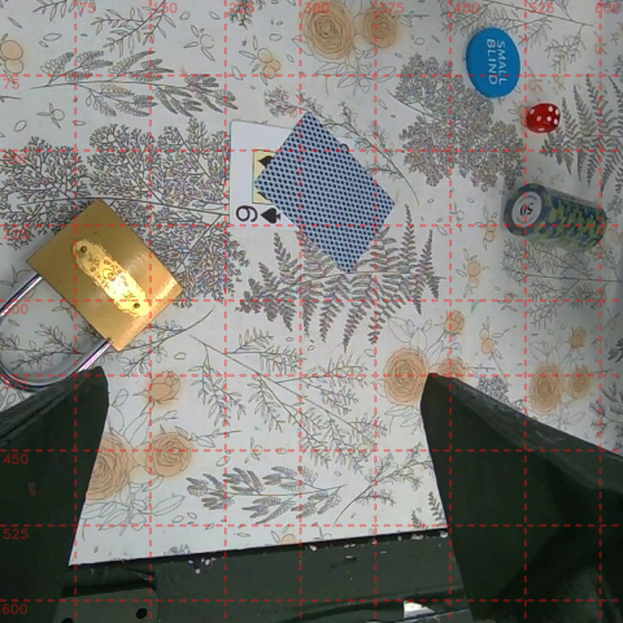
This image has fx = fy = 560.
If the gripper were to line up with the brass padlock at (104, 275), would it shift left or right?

Left

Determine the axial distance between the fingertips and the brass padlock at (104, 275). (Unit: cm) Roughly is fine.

About 12 cm

